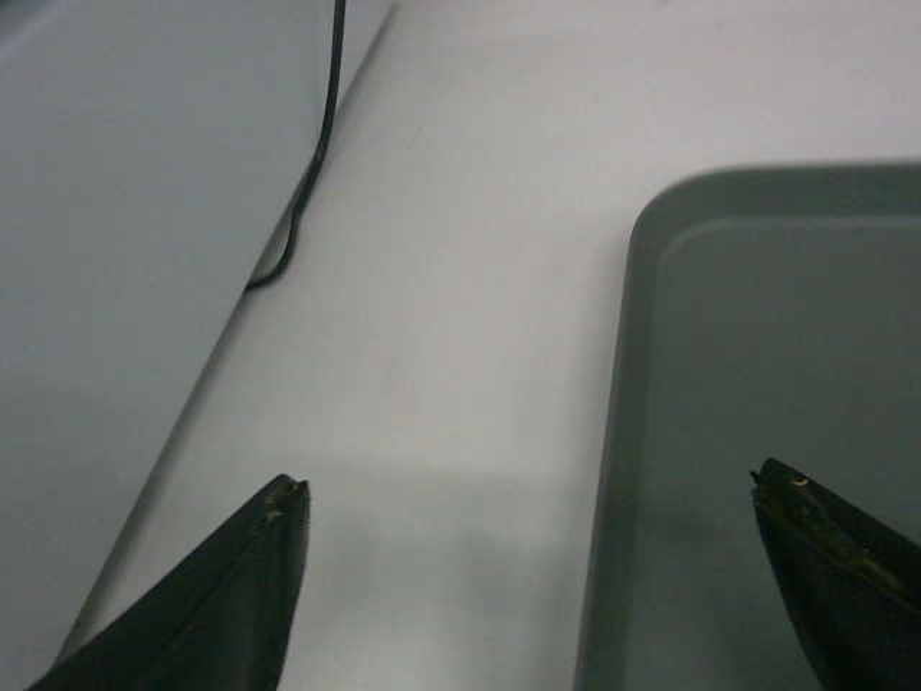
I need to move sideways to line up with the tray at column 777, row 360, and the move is 82 mm to the right.
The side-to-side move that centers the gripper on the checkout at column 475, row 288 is 6 mm to the left.
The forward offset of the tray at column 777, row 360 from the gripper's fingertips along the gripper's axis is 71 mm.
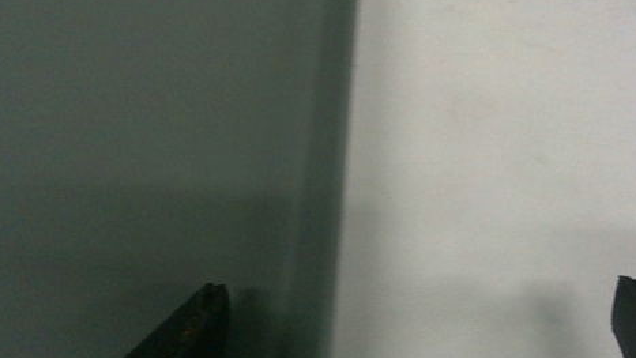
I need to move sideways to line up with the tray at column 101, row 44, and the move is 75 mm to the left.
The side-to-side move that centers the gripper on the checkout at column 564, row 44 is 46 mm to the right.
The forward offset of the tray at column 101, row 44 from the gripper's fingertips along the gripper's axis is 53 mm.
